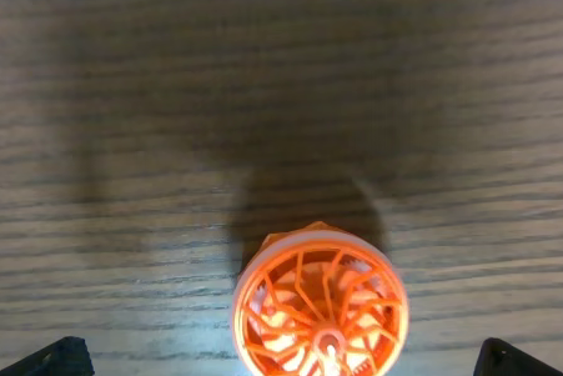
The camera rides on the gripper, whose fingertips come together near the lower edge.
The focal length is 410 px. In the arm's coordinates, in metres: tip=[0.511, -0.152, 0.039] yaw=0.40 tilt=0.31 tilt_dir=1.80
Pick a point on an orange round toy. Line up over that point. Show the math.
Orange round toy: pixel (320, 304)
Where the gripper would land: (268, 327)
Offset right in the picture ≈ 0.015 m
Offset up in the picture ≈ 0.005 m
Picture right, in the arm's axes = (cos(yaw), sin(yaw)) = (cos(0.40), sin(0.40)) = (0.921, 0.389)
Picture up, in the arm's axes = (-sin(yaw), cos(yaw)) = (-0.389, 0.921)
Move = offset right * picture right + offset up * picture up = 0.015 * (0.921, 0.389) + 0.005 * (-0.389, 0.921) = (0.012, 0.010) m
Target = tip + move = (0.511, -0.152) + (0.012, 0.010) = (0.523, -0.142) m
Distance to move = sqrt(0.012^2 + 0.010^2) = 0.016 m
Lined up already (within 0.02 m)? 0.016 < 0.02, so yes
